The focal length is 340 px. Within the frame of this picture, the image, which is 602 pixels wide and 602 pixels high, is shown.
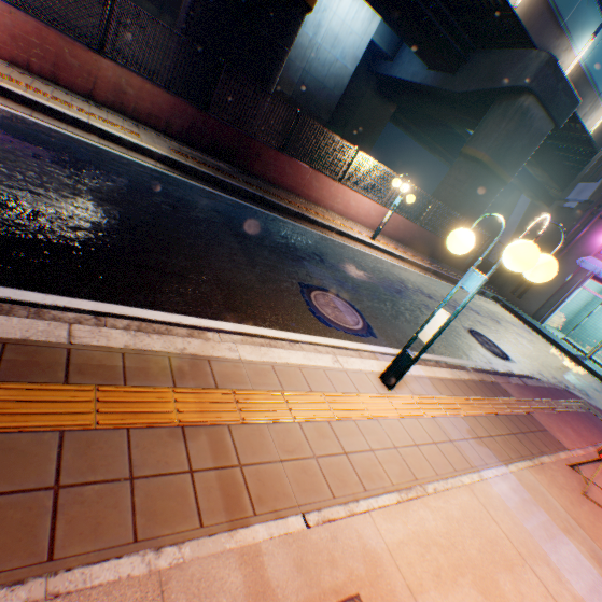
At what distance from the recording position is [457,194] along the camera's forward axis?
17.6 meters

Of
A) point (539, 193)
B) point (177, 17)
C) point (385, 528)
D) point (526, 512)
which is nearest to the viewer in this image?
point (385, 528)

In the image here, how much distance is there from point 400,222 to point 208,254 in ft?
37.2

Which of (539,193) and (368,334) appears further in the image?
(539,193)

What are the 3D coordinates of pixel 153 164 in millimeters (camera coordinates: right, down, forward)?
(-3211, -2957, 7499)

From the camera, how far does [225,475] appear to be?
2.19 m

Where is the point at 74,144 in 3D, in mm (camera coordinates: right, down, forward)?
(-4034, -2771, 6138)

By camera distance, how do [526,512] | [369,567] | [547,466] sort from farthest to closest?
[547,466] → [526,512] → [369,567]

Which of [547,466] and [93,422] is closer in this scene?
[93,422]

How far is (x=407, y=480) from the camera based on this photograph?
303 centimetres

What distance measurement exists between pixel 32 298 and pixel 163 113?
25.9 ft

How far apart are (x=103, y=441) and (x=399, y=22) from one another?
20.5 meters

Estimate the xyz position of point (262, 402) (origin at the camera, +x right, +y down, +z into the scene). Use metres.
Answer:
(-0.33, 0.86, 2.90)

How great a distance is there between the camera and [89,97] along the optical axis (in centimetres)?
817

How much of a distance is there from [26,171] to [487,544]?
659 centimetres

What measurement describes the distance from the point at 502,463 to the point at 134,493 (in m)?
4.14

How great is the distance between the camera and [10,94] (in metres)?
6.18

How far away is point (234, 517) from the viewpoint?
2.00m

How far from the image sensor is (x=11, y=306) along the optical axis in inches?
105

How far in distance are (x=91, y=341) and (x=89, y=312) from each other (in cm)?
65

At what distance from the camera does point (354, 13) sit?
19381 mm

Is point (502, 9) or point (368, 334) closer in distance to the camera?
point (368, 334)

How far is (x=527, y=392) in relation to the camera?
6980 millimetres
